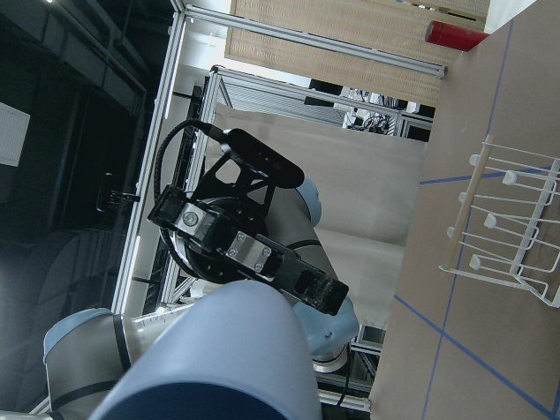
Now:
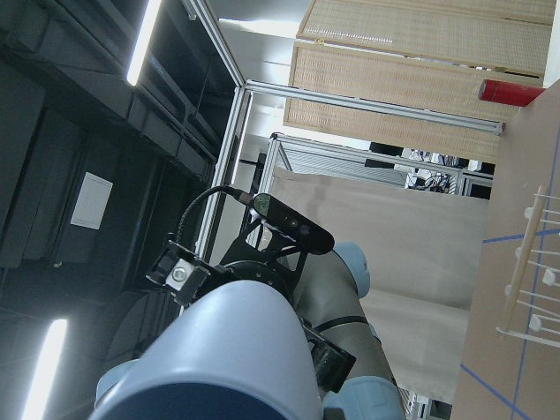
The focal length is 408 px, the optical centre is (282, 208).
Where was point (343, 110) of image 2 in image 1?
[288, 45]
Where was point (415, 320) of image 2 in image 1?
[352, 255]
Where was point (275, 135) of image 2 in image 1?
[215, 68]
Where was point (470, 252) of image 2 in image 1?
[404, 192]
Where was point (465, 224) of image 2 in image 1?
[402, 165]
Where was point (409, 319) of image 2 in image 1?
[347, 255]
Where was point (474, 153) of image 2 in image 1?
[414, 96]
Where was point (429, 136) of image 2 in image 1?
[372, 76]
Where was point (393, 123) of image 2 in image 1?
[338, 60]
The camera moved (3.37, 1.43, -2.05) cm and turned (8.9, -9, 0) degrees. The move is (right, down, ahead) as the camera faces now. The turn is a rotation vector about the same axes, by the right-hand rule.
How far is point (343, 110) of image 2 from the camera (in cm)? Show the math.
Match in image 1: (288, 45)
Lens distortion: small
Without the rotation = (288, 45) rotated by (-8.9, 9, 0) degrees = (351, 113)
Parallax in x = 351 - 343 = 8 px, too small to triangulate
Estimated depth ≈ 188.6 cm
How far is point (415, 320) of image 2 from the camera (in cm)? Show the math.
Match in image 1: (352, 255)
Lens distortion: small
Without the rotation = (352, 255) rotated by (-8.9, 9, 0) degrees = (424, 324)
Parallax in x = 424 - 415 = 9 px, too small to triangulate
Estimated depth ≈ 180.9 cm
